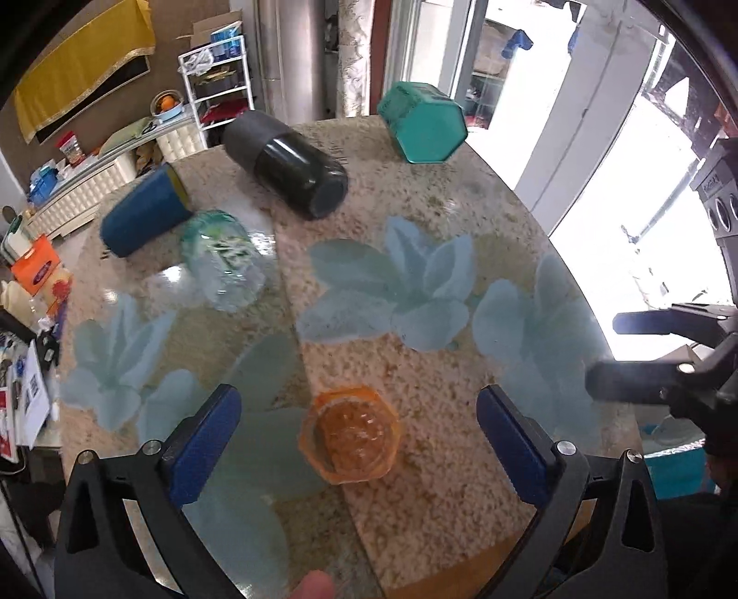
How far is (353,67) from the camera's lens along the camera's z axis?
39.56 inches

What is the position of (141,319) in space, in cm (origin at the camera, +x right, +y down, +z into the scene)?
(-22.7, 1.3, 22.5)

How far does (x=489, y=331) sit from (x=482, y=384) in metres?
0.051

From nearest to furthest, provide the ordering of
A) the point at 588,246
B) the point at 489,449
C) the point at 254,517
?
the point at 254,517 → the point at 489,449 → the point at 588,246

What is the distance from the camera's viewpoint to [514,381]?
8.59 inches

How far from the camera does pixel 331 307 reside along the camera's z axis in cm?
24.3

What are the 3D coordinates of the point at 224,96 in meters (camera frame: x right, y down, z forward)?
(-0.821, -1.243, 1.179)

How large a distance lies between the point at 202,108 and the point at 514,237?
173.7 centimetres

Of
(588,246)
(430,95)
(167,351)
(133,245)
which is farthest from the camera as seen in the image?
(588,246)

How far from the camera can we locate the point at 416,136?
30.7 centimetres

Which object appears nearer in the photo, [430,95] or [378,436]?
[378,436]

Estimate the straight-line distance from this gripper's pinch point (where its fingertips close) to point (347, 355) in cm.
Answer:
9.4

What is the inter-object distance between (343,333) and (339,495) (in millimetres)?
130

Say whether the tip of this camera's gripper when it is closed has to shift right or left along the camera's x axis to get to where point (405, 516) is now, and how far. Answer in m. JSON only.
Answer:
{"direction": "right", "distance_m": 0.032}

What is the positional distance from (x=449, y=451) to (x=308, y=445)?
108 millimetres

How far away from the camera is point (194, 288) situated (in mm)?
244

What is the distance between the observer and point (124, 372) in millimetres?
198

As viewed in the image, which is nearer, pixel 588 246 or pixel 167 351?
pixel 167 351

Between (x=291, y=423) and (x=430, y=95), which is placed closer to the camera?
(x=291, y=423)

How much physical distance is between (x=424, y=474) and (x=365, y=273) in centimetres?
18.0

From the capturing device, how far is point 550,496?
0.046 metres

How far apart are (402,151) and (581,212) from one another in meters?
0.498

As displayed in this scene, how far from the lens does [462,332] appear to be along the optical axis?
238mm

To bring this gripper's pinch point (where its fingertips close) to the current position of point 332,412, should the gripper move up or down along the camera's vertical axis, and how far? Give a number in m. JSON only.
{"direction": "down", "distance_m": 0.045}

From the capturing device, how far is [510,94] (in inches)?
42.54

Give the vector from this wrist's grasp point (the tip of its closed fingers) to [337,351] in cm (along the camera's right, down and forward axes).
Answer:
(-2.1, 0.1, 9.4)

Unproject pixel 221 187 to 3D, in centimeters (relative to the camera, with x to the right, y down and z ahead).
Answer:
(-18.5, -15.6, 31.3)
